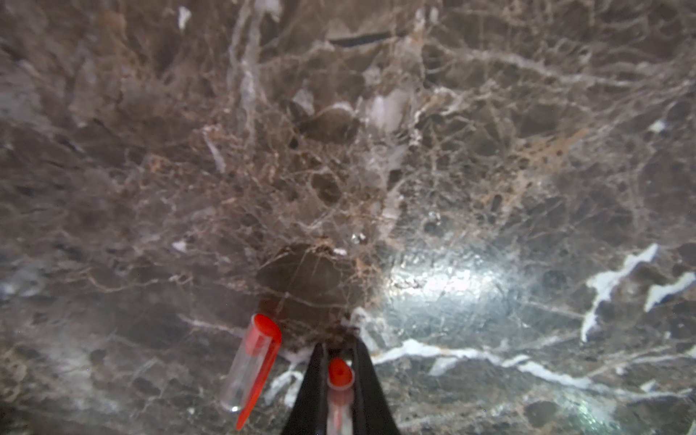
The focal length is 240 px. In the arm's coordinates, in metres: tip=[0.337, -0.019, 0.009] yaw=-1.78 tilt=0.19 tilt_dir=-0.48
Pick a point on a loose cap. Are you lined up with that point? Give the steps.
Loose cap: pixel (253, 361)
Spot straight below the gripper: (336, 352)
Error right in the picture ≈ -0.030 m
Error up in the picture ≈ 0.004 m
Picture right, in the arm's axes = (cos(yaw), sin(yaw)) = (cos(-1.78), sin(-1.78)) = (-0.208, -0.978)
Picture up, in the arm's axes = (-sin(yaw), cos(yaw)) = (0.978, -0.208)
Move = error right × picture right + error up × picture up = -0.030 × (-0.208, -0.978) + 0.004 × (0.978, -0.208) = (0.010, 0.029) m
Goal = tip + move = (0.337, -0.019) + (0.010, 0.029) = (0.347, 0.010) m
Length of the move = √(0.010² + 0.029²) = 0.031 m
Lined up (within 0.02 m)? 0.031 ≥ 0.02, so no
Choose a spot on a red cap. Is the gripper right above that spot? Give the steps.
Red cap: pixel (340, 373)
Spot straight below the gripper: (336, 352)
Error right in the picture ≈ 0.001 m
Error up in the picture ≈ -0.006 m
Picture right, in the arm's axes = (cos(yaw), sin(yaw)) = (cos(-1.78), sin(-1.78)) = (-0.208, -0.978)
Picture up, in the arm's axes = (-sin(yaw), cos(yaw)) = (0.978, -0.208)
Move = error right × picture right + error up × picture up = 0.001 × (-0.208, -0.978) + (-0.006) × (0.978, -0.208) = (-0.006, 0.000) m
Goal = tip + move = (0.337, -0.019) + (-0.006, 0.000) = (0.331, -0.019) m
Length of the move = √((-0.006)² + 0.000²) = 0.006 m
Lined up (within 0.02 m)? 0.006 < 0.02, so yes
